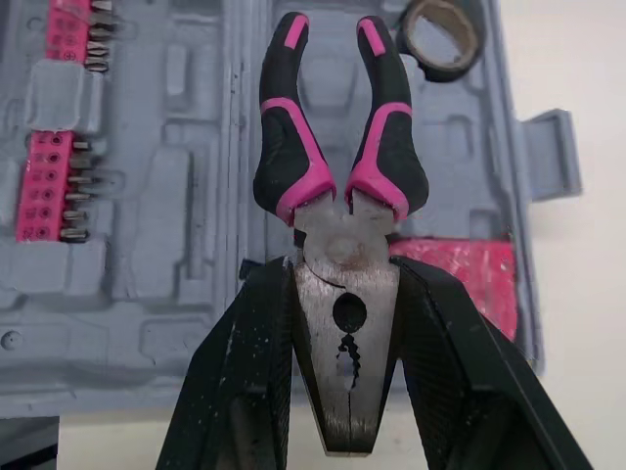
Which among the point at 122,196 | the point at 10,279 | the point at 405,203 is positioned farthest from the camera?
the point at 122,196

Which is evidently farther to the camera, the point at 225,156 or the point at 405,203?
the point at 225,156

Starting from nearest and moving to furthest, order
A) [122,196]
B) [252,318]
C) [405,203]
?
[252,318] < [405,203] < [122,196]

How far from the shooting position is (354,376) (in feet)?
0.267

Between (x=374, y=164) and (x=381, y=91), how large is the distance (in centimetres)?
2.7

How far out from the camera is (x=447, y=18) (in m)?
0.194

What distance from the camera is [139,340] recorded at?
15.6 cm

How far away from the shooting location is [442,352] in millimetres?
64

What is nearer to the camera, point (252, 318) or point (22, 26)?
point (252, 318)

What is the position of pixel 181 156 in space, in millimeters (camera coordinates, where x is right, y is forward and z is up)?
(-56, 160, 35)

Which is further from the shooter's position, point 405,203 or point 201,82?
point 201,82

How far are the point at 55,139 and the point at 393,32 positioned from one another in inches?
6.65

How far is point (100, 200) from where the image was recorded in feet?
0.530

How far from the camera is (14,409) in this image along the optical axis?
13.2cm

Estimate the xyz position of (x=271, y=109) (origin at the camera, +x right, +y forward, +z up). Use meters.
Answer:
(-0.012, 0.108, 0.037)

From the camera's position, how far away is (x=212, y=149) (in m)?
0.161

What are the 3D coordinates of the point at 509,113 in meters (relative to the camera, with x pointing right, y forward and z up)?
(0.092, 0.177, 0.059)

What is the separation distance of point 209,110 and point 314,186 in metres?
0.106

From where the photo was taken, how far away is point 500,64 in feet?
0.598

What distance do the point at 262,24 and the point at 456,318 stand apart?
0.527 feet

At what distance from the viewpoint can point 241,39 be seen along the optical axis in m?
0.168

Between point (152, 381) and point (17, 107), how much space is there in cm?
13.7

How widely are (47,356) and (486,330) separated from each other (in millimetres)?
164
